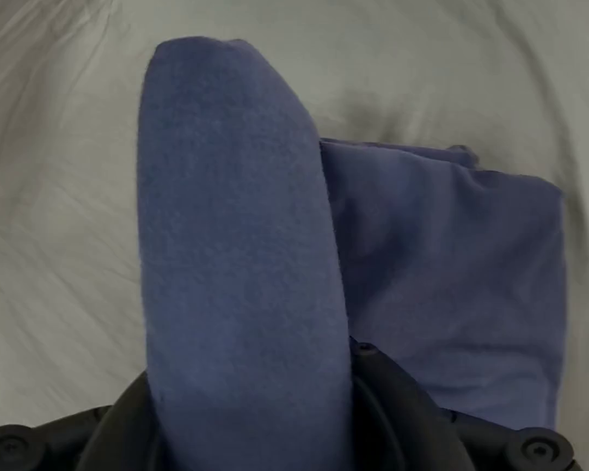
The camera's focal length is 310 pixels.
Question: Using depth, how far is the shirt seen at (x=237, y=279) from pixel (x=397, y=73) in centimeters?
Answer: around 16.7 centimetres

Question: How far back from the lens is the shirt seen at (x=237, y=279) in centimeters?
Answer: around 7.1 centimetres

Question: Can you tell how far pixel (x=397, y=73) is from the camera in centimeters?
Answer: around 16.9 centimetres

Question: Quick one: how much further out is pixel (x=126, y=77) than pixel (x=73, y=365) in centimeters?
Answer: around 2.0 centimetres

Question: Depth check: which is nearer the camera, pixel (x=331, y=115) or pixel (x=470, y=66)?
Answer: pixel (x=331, y=115)

Question: Tell me the distance between pixel (x=126, y=77) and pixel (x=470, y=66). Use centimeters.
Answer: around 23.5 centimetres

